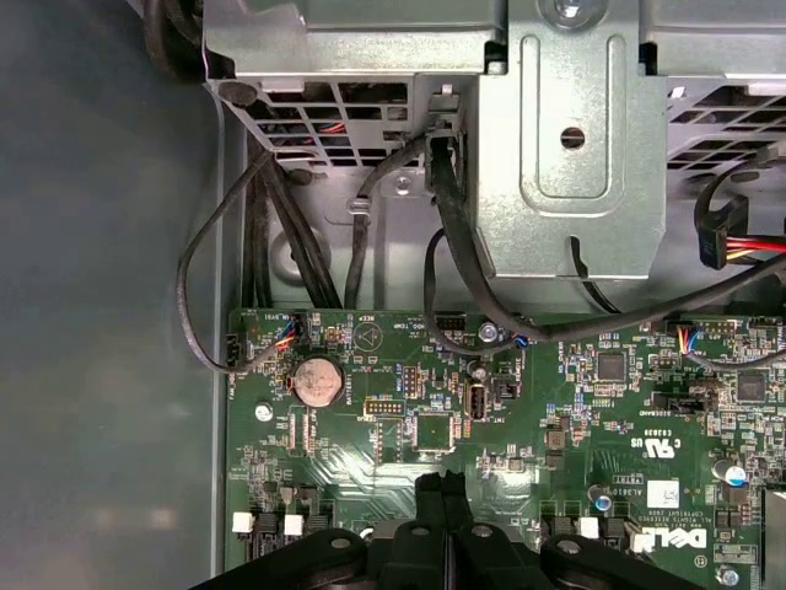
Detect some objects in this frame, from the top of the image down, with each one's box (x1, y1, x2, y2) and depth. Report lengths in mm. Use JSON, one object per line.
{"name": "black cable", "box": [142, 0, 205, 84], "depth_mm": 142}
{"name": "black cable", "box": [344, 136, 425, 309], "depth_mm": 191}
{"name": "black cable", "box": [431, 140, 786, 342], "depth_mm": 132}
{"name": "black cable", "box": [264, 163, 328, 309], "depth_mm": 217}
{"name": "black cable", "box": [270, 165, 341, 309], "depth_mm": 215}
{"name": "silver screw", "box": [395, 176, 411, 195], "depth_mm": 218}
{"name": "black cable", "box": [252, 176, 273, 309], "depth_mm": 223}
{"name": "black cable", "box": [570, 236, 621, 313], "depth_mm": 207}
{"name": "green circuit board", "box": [226, 310, 786, 589], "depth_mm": 203}
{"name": "silver screw", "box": [479, 322, 499, 343], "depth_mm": 203}
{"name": "black cable", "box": [684, 349, 786, 372], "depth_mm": 193}
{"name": "silver screw", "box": [254, 402, 274, 423], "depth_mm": 206}

